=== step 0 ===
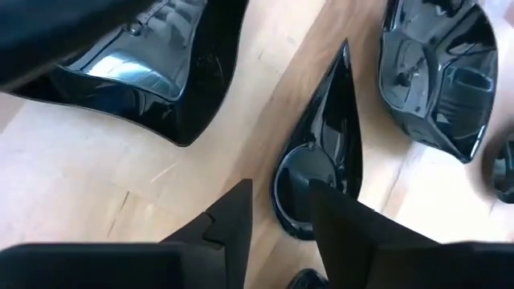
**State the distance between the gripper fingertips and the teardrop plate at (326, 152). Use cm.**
3.6

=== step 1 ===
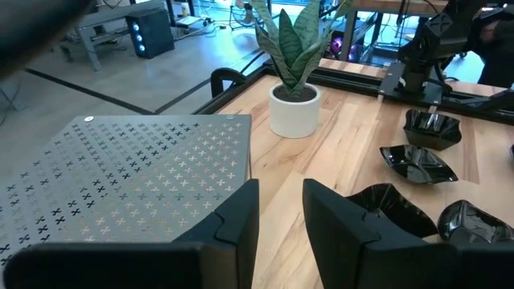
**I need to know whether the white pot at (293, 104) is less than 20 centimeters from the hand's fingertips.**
no

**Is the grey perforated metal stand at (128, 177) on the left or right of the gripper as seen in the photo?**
left

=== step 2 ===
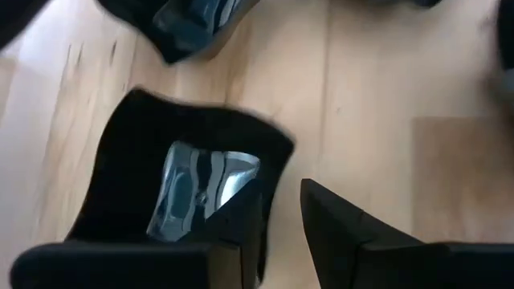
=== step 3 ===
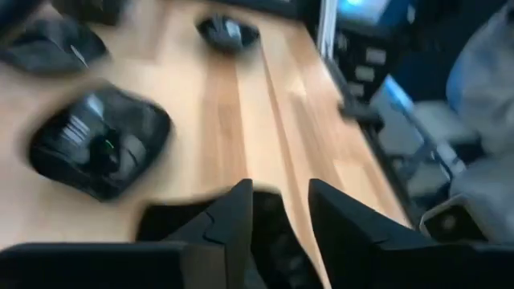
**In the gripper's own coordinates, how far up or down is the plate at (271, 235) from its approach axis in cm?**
down by 6.3

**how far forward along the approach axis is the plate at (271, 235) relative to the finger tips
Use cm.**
5.1

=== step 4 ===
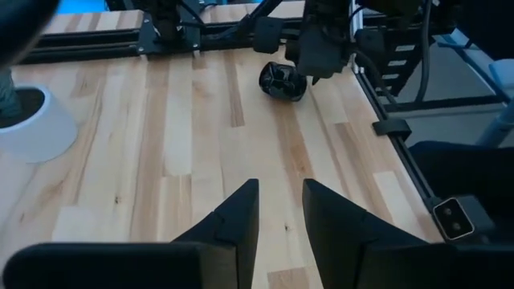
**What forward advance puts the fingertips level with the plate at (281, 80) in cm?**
35.8

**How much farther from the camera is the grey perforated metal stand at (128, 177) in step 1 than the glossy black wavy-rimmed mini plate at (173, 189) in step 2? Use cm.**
8.7

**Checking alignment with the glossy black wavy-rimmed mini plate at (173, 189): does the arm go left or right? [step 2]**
left

